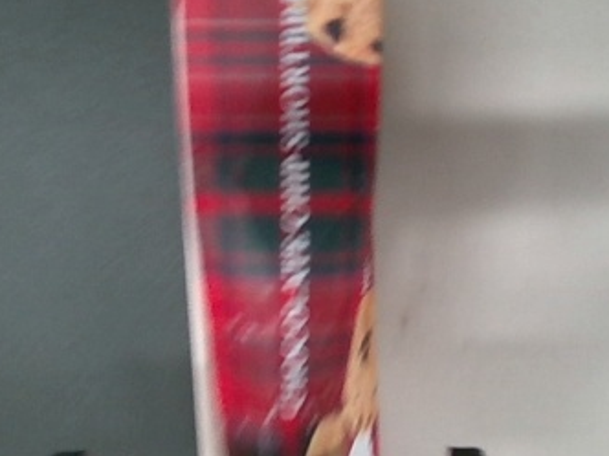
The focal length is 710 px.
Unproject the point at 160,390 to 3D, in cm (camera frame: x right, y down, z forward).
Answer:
(-4.7, 5.3, 23.1)

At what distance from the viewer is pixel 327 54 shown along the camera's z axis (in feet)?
0.405

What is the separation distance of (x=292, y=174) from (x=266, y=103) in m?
0.013

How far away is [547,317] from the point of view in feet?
0.752

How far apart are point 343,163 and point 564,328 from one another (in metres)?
0.136

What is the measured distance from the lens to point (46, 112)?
21.6cm

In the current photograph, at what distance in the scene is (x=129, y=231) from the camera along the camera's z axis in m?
0.222

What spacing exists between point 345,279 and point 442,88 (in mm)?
105

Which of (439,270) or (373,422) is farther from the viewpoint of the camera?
(439,270)

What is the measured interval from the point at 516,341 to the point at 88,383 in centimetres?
13.9

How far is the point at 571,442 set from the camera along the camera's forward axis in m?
0.237

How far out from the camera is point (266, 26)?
0.122 m

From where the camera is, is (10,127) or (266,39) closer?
(266,39)

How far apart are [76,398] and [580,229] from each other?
0.561 feet

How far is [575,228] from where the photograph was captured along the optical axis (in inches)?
8.84

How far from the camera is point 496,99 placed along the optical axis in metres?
0.217

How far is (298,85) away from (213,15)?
0.062 feet

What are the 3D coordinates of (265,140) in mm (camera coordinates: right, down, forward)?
(-7, -15, 125)

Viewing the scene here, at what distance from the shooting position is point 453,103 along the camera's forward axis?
0.710 ft

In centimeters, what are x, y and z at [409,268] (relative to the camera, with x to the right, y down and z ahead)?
(3.3, 1.3, 22.4)

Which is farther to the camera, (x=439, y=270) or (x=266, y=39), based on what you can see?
(x=439, y=270)
